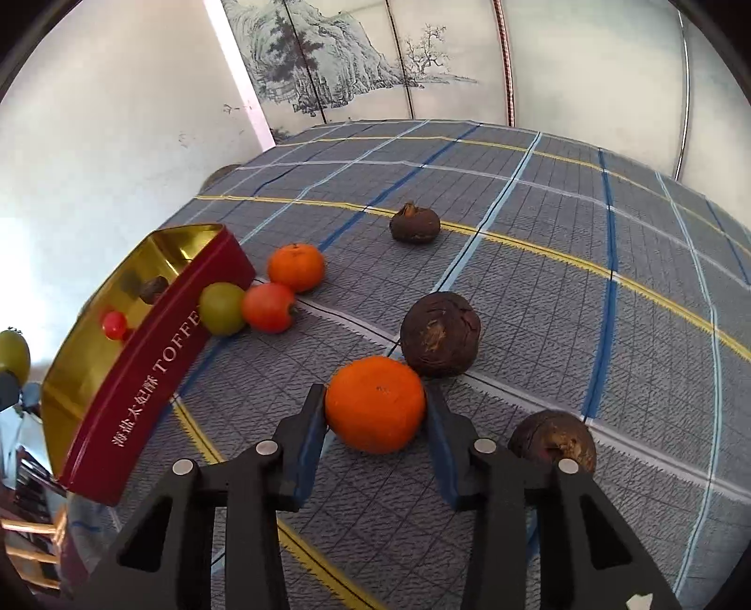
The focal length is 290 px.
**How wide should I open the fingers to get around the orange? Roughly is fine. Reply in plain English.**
Something like 39mm.

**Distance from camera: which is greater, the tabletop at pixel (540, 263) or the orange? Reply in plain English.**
I'd go with the tabletop.

